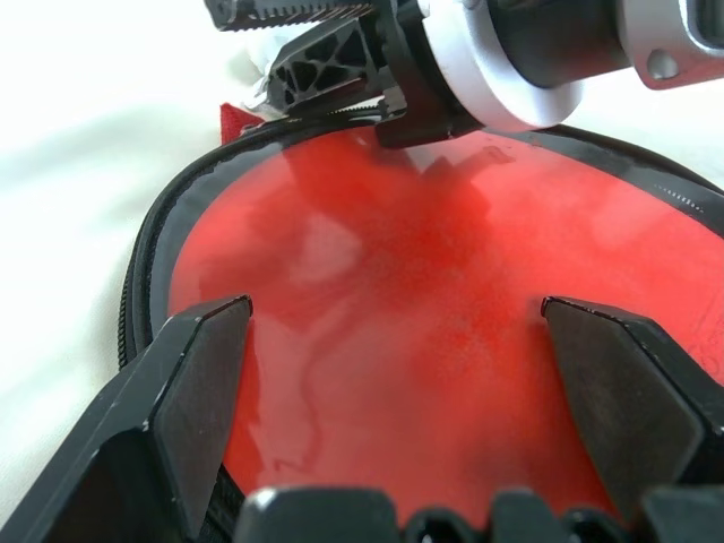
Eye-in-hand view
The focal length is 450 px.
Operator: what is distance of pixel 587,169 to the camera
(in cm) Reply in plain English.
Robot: From where the picture was taken, pixel 587,169 is about 15.0 centimetres away.
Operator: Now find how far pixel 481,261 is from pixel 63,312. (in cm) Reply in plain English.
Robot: In the real scene, pixel 63,312 and pixel 481,261 are separated by 11.8 centimetres, point to point.
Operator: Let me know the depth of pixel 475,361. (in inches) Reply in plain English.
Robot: Pixel 475,361 has a depth from the camera of 4.0 inches.
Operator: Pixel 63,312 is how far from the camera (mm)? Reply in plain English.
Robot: The range from the camera to pixel 63,312 is 124 millimetres.
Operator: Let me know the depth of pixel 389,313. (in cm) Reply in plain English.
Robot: Seen from the camera, pixel 389,313 lies at a depth of 11.1 centimetres.
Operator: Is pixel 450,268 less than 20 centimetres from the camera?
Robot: Yes
